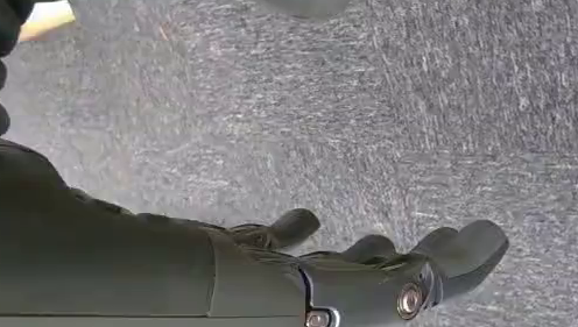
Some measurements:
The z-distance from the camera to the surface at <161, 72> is 121.1 centimeters.
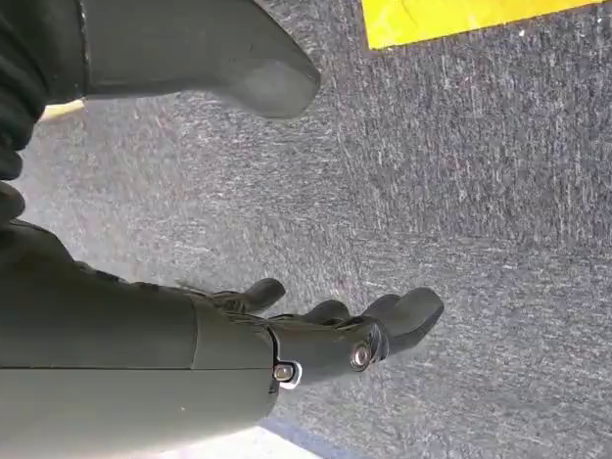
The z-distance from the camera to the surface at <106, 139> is 132.1 centimeters.
